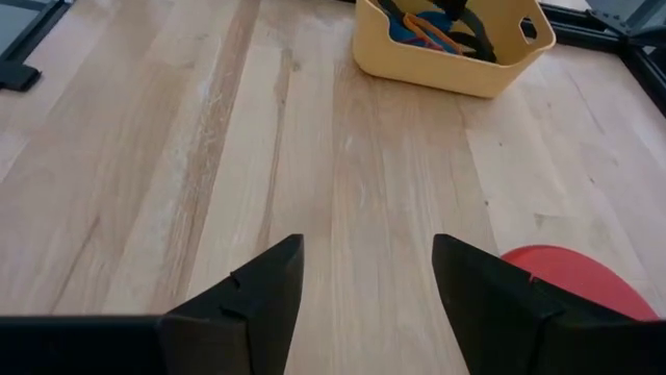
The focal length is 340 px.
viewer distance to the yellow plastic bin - 0.341 m.
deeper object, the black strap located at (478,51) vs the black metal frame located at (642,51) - The black metal frame.
